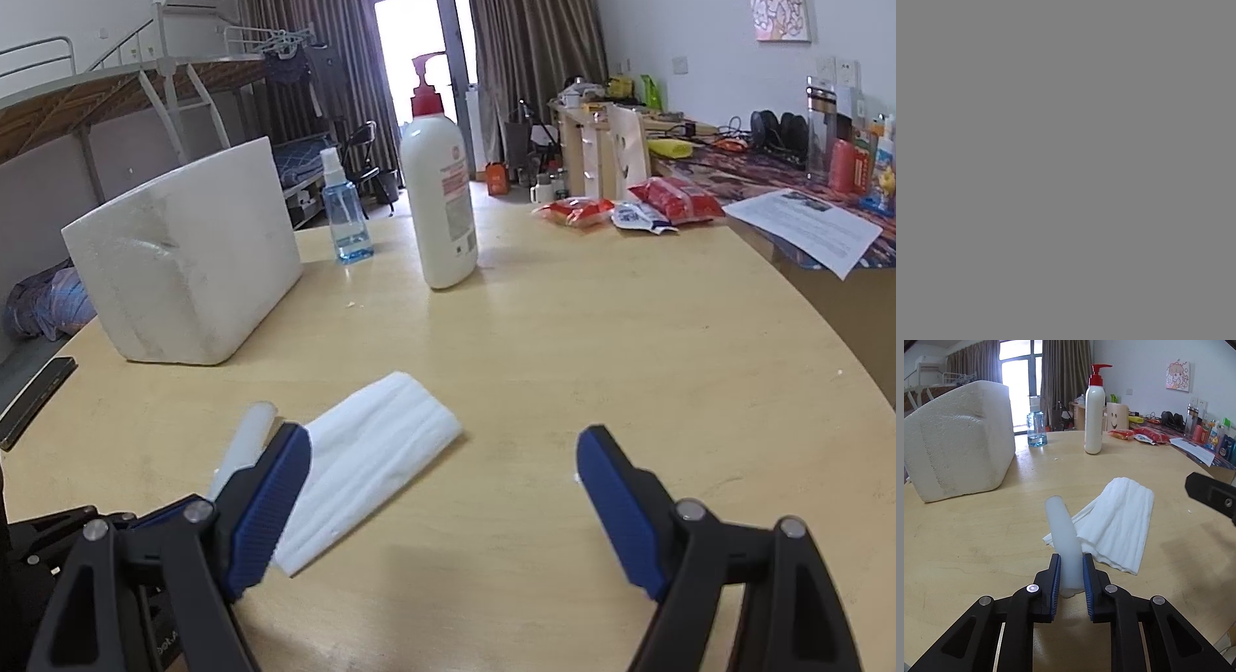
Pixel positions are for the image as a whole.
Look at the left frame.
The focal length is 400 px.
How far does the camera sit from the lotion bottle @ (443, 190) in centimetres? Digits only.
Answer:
30.3
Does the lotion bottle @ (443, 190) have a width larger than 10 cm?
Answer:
no
